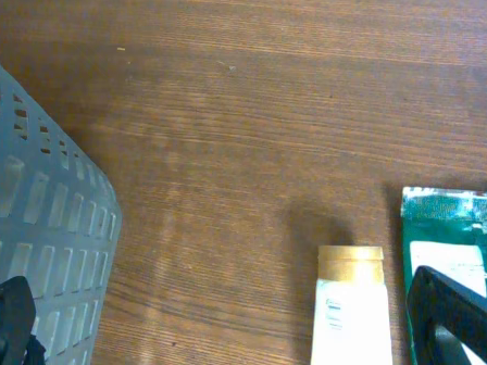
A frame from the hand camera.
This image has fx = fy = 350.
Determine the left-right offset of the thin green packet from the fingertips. Just about 21.5 cm to the right.
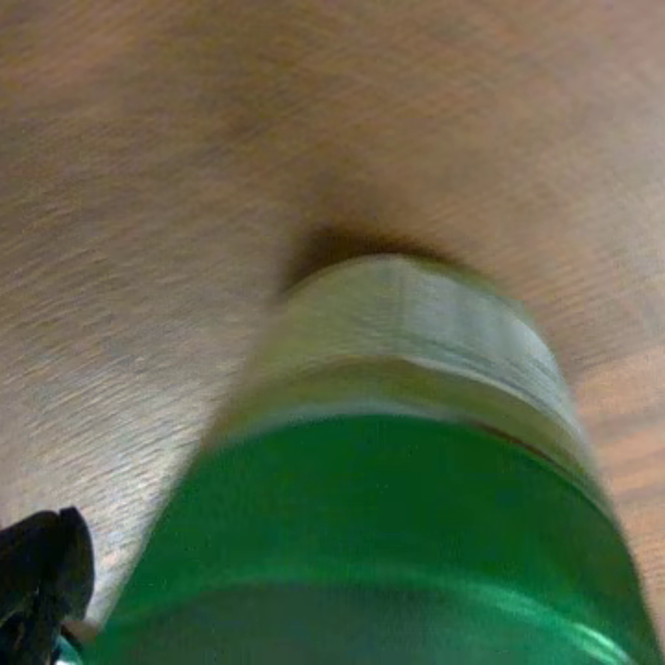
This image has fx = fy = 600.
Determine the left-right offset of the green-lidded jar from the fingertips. Just about 0.2 cm to the right.
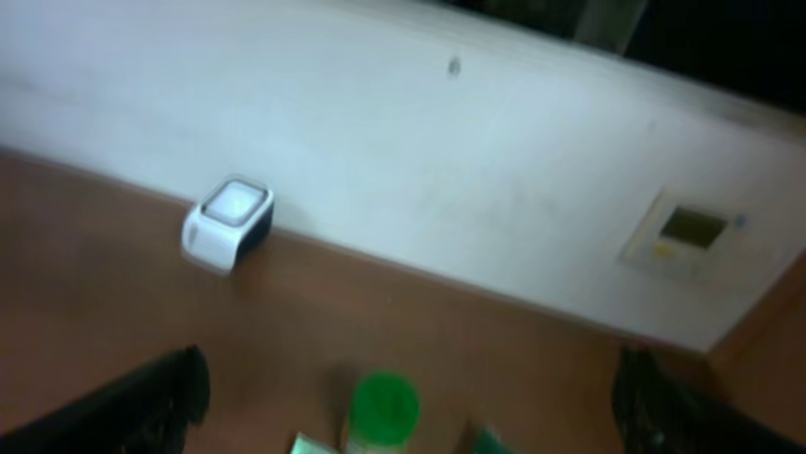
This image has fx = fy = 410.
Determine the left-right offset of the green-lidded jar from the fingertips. Just about 1.5 cm to the left.
